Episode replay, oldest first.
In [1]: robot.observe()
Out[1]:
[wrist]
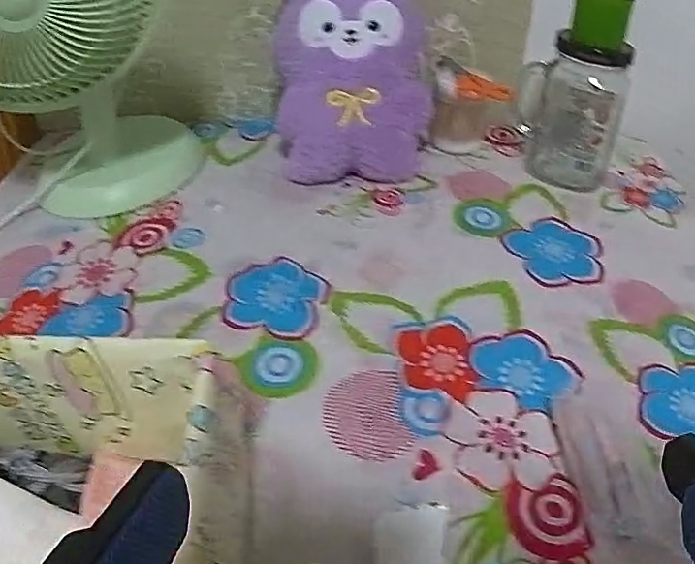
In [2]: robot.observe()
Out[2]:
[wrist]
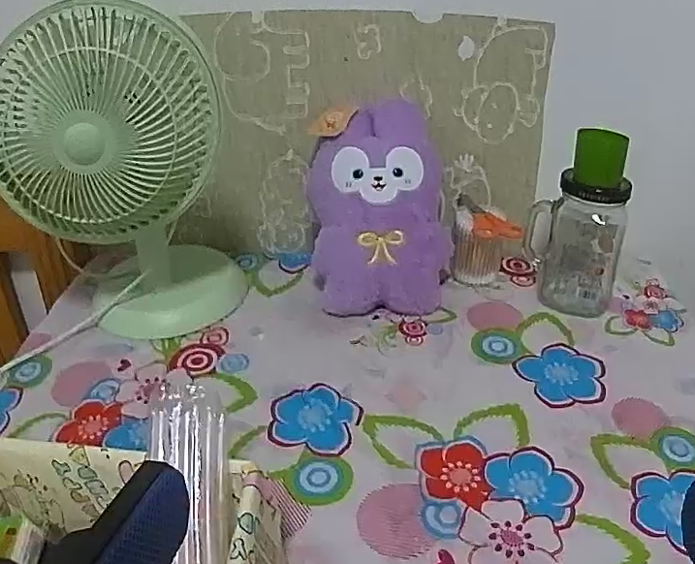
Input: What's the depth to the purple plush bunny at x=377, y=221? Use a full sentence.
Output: The camera sees the purple plush bunny at x=377, y=221 at a depth of 56.9 cm.
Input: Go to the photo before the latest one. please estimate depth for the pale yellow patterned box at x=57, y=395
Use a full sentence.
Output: The photo places the pale yellow patterned box at x=57, y=395 at a depth of 25.3 cm.
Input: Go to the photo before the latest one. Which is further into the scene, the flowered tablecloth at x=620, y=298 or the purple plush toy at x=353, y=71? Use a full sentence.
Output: In terms of distance to the camera, between the flowered tablecloth at x=620, y=298 and the purple plush toy at x=353, y=71 the larger belongs to the purple plush toy.
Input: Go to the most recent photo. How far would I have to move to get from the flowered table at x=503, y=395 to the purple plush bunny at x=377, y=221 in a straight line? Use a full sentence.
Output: The flowered table at x=503, y=395 and the purple plush bunny at x=377, y=221 are 20.4 cm apart.
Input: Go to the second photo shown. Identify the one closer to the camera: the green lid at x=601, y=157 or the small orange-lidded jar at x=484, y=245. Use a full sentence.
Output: Between the small orange-lidded jar at x=484, y=245 and the green lid at x=601, y=157, the nearer to the camera turns out to be the green lid.
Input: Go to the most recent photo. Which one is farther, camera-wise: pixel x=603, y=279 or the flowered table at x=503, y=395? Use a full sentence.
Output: Of pixel x=603, y=279 and the flowered table at x=503, y=395, the one sitting further away is pixel x=603, y=279.
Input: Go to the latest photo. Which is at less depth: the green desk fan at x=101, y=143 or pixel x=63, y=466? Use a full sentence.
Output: When the green desk fan at x=101, y=143 and pixel x=63, y=466 are compared by distance to the camera, the closer is pixel x=63, y=466.
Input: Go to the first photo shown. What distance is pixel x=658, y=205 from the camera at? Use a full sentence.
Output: In camera coordinates, pixel x=658, y=205 has a depth of 51.4 cm.
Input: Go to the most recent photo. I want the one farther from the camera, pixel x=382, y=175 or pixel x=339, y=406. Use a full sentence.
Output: Of pixel x=382, y=175 and pixel x=339, y=406, the one farther from the camera is pixel x=382, y=175.
